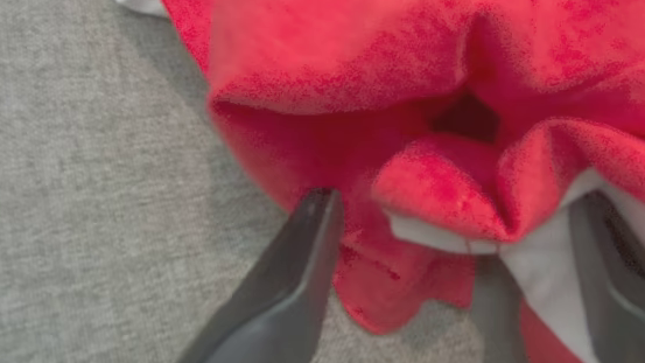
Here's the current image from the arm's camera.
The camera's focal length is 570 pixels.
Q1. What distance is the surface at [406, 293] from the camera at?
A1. around 11.2 centimeters

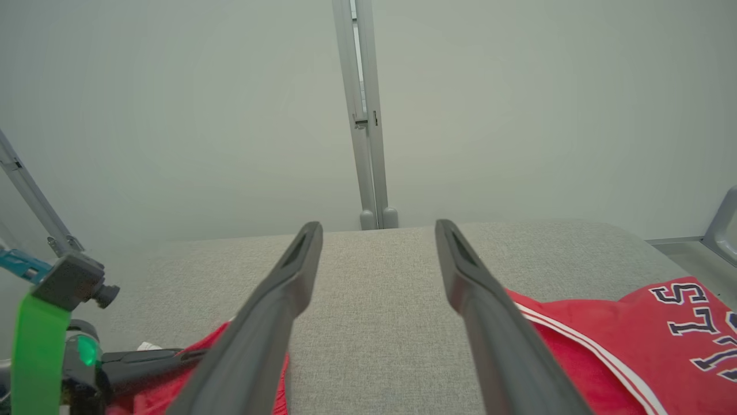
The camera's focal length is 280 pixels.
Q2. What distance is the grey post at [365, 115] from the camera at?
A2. around 67.7 centimeters

